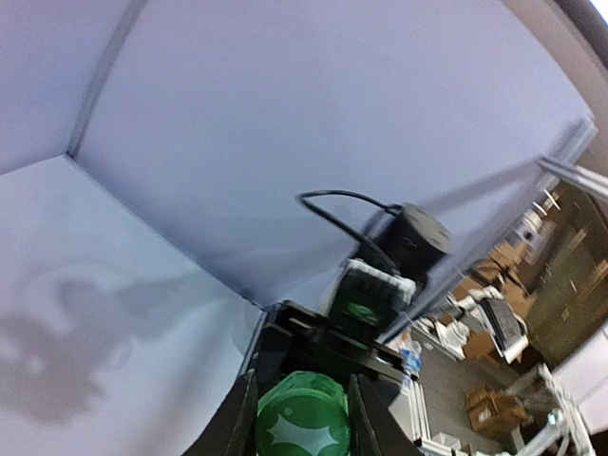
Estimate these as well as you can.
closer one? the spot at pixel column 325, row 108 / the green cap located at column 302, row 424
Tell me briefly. Pretty sure it's the green cap located at column 302, row 424.
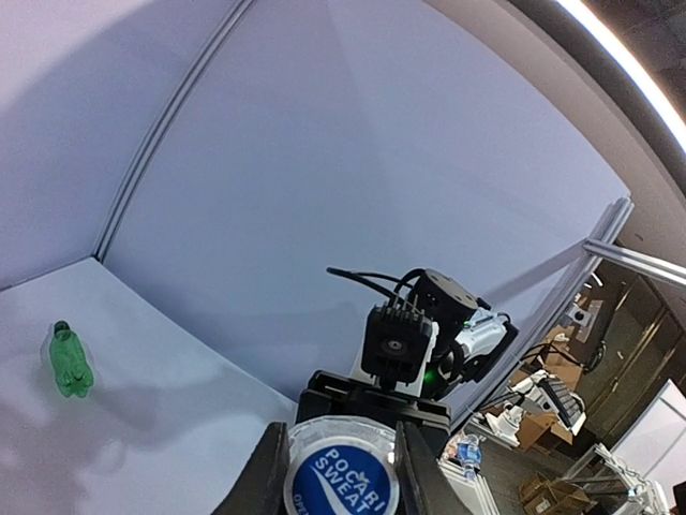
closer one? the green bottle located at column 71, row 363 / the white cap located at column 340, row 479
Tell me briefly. Pretty sure it's the white cap.
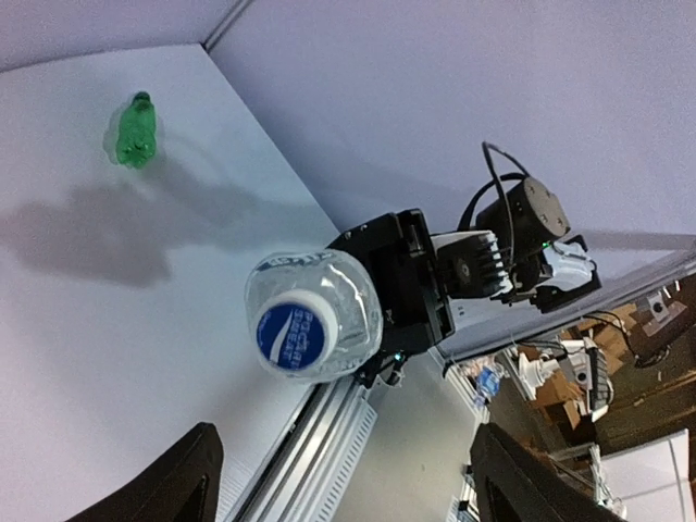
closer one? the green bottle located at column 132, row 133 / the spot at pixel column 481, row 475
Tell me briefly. Pretty sure it's the spot at pixel column 481, row 475.
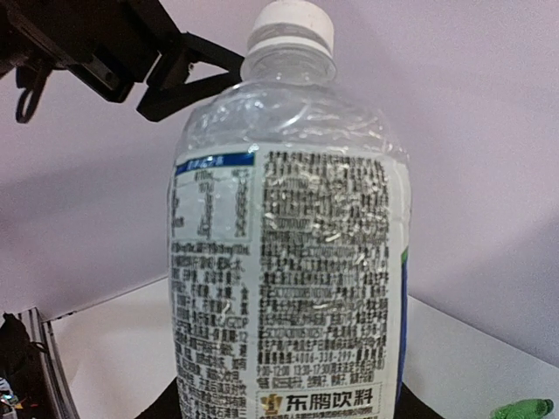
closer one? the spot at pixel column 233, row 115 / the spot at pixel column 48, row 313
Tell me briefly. Pretty sure it's the spot at pixel column 233, row 115.
